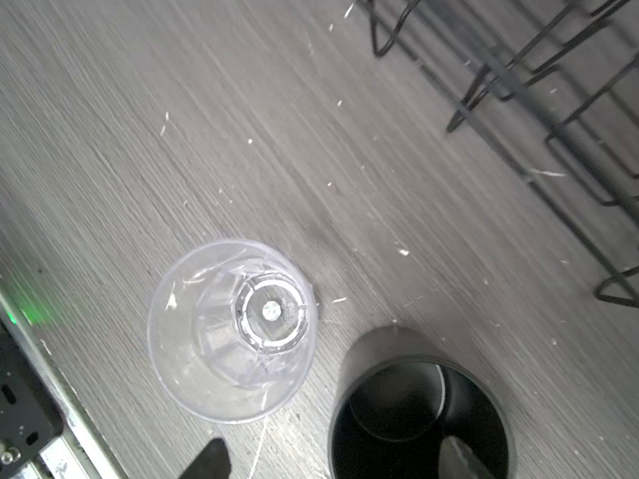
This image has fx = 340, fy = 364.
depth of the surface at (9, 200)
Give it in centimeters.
27.4

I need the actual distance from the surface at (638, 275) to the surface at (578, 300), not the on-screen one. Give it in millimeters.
42

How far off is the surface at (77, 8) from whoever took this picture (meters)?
0.285

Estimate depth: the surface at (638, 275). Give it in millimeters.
216

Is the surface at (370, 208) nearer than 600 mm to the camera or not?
yes

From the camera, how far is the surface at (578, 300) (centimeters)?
21.9

